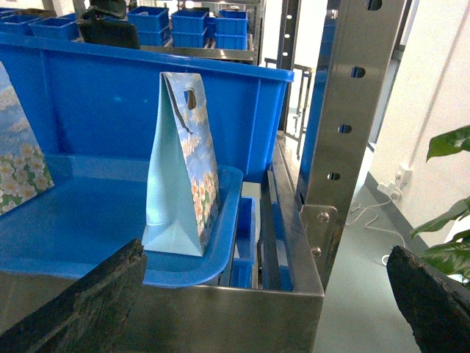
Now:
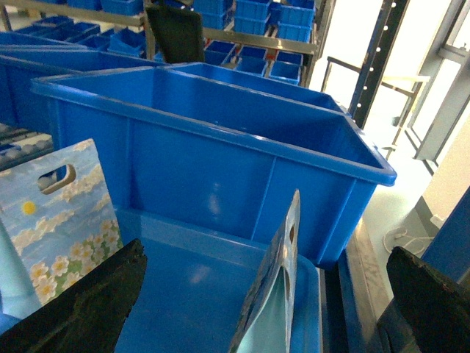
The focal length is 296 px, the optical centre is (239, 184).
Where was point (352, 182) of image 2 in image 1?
[258, 83]
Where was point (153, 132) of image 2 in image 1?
[69, 64]
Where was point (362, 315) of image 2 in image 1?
[282, 193]
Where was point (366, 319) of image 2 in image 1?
[286, 195]
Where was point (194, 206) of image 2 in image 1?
[122, 136]
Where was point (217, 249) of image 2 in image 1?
hidden
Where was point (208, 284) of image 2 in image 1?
[141, 198]
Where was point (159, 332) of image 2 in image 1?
[88, 227]
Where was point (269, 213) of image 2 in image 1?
hidden
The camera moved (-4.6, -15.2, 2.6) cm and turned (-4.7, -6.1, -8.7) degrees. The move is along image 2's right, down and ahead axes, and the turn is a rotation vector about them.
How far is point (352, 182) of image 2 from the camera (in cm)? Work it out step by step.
Match in image 1: (258, 83)
Lens distortion: small
With the camera's turn undone = (258, 83) rotated by (4.7, 6.1, 8.7) degrees = (309, 60)
Shift in y = 60 - 182 = -122 px
Pixels from centre = 60 - 184 = -124 px
Depth = (focal length × move down - pixels from centre × move ahead) / shift = (296 × (-15.2) - (-124) × 2.6) / (-122) = (-4499.2 - (-322.4)) / (-122) = -4176.8 / (-122) = 34.2 cm
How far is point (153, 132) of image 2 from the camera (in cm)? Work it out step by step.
Match in image 1: (69, 64)
Lens distortion: small
With the camera's turn undone = (69, 64) rotated by (4.7, 6.1, 8.7) degrees = (124, 20)
Shift in y = 20 - 132 = -112 px
Pixels from centre = 20 - 184 = -164 px
Depth = (focal length × move down - pixels from centre × move ahead) / shift = (296 × (-15.2) - (-164) × 2.6) / (-112) = (-4499.2 - (-426.4)) / (-112) = -4072.8 / (-112) = 36.4 cm
